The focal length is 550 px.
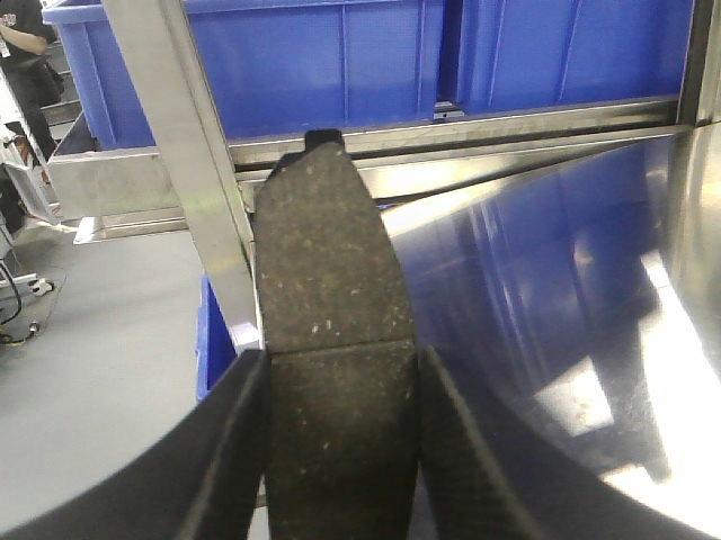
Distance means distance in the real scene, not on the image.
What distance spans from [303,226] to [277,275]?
13 mm

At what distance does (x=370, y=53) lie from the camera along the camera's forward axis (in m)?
0.687

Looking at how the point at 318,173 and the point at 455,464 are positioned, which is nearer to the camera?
the point at 455,464

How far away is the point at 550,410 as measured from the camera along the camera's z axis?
14.23 inches

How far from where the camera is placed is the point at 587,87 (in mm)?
727

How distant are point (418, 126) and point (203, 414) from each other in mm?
597

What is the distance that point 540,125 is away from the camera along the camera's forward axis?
2.273ft

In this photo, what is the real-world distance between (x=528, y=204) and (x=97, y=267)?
2087 millimetres

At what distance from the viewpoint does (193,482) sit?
0.071 m

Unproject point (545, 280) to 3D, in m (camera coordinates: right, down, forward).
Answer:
(0.169, 0.031, 0.476)

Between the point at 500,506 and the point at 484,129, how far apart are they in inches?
25.69

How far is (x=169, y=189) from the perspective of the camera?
2.042ft

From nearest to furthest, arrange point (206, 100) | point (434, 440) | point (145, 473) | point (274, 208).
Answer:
1. point (145, 473)
2. point (434, 440)
3. point (274, 208)
4. point (206, 100)

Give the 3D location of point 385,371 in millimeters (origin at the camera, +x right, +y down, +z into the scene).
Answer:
(8, 26, 114)

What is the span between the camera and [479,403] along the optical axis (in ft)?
0.306

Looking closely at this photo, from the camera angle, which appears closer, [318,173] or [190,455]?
[190,455]

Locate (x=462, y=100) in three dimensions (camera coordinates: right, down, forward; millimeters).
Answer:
(149, -188, 725)

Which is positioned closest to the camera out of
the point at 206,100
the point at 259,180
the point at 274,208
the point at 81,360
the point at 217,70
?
the point at 274,208

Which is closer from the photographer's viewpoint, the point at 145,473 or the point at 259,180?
the point at 145,473

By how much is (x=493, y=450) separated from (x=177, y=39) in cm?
51.6

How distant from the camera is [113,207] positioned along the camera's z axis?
624mm

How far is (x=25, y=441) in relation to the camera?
1533 mm

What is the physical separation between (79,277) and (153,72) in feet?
6.412
